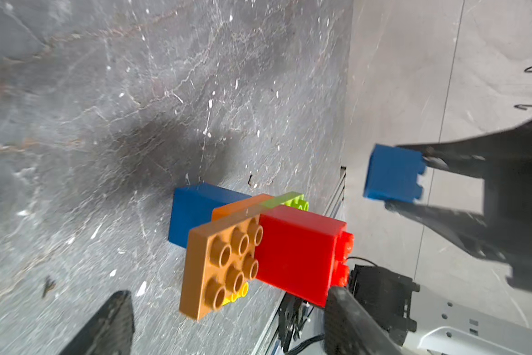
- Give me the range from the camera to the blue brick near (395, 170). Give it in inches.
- 7.8 inches
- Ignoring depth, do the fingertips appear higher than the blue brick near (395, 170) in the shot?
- no
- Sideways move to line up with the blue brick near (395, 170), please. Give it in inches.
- right by 4.3 inches
